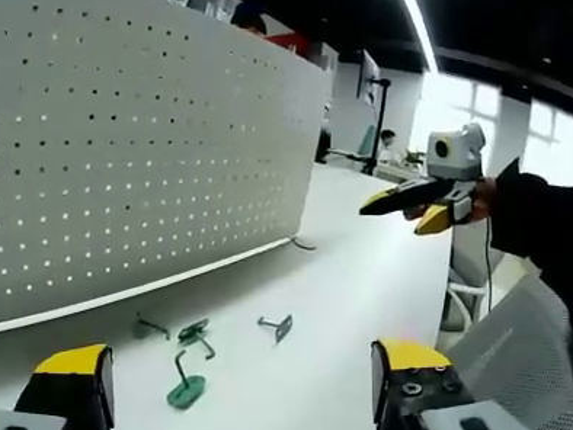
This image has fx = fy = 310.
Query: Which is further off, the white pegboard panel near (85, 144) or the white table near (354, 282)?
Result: The white table
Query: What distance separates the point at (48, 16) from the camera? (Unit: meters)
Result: 0.167m
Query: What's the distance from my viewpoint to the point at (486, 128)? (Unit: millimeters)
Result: 4239mm
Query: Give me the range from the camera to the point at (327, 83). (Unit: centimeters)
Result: 60.0cm
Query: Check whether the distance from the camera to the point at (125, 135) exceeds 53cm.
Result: No
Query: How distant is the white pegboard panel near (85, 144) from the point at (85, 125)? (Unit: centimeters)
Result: 1.9cm
